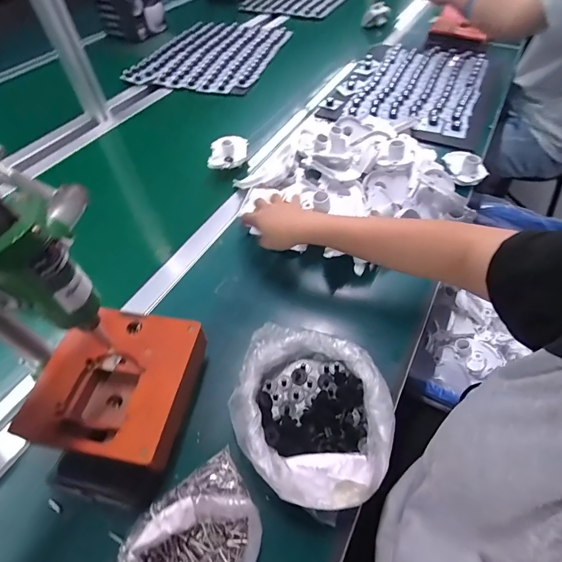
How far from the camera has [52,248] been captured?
24.2 cm

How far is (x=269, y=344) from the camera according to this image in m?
0.427

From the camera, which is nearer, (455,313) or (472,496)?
(472,496)

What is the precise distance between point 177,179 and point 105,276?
14.94 inches

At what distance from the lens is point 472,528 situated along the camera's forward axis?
0.256 metres

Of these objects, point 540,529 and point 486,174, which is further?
point 486,174

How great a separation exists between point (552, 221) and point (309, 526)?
82.3 cm

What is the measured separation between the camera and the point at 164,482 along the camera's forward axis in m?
0.359

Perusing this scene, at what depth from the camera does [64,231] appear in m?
0.282

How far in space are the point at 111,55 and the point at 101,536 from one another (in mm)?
1317

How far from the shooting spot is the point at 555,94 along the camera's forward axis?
85.5cm

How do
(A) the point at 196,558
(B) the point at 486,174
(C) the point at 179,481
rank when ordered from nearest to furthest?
(A) the point at 196,558
(C) the point at 179,481
(B) the point at 486,174

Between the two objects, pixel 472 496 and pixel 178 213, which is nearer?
pixel 472 496

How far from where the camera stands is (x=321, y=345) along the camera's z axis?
43.4 centimetres

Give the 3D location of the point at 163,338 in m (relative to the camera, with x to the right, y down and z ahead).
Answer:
(-0.134, 0.065, 0.392)

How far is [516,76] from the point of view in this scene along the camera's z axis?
2.809 feet

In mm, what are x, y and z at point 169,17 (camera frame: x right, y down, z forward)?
(-420, -994, 1304)

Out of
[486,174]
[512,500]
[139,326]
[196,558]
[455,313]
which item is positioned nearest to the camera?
[512,500]

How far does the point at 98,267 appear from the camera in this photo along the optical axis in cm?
105.7

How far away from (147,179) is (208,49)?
429 millimetres

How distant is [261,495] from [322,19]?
136.8cm

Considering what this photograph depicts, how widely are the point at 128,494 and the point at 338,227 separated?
14.72 inches

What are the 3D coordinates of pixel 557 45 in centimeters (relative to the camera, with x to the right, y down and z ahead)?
(60.2, -51.3, 75.1)
